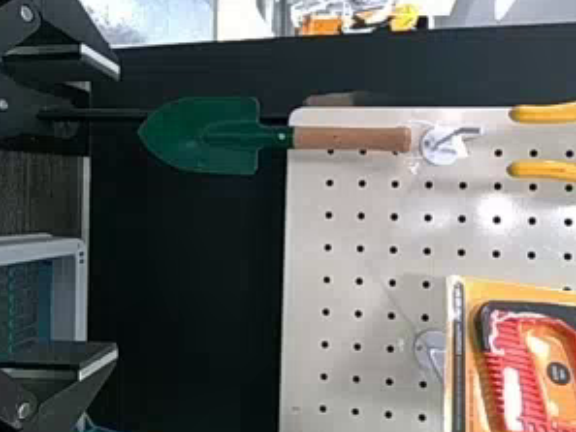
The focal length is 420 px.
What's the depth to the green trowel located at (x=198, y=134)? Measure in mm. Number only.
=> 338
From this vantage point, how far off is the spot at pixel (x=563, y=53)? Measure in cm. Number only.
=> 38.8
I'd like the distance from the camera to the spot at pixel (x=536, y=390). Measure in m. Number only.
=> 0.254
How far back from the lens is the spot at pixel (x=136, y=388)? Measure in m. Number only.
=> 0.475
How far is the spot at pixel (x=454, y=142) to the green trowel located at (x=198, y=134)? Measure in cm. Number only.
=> 19.5
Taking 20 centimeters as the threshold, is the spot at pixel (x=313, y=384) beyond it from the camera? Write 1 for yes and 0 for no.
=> 1
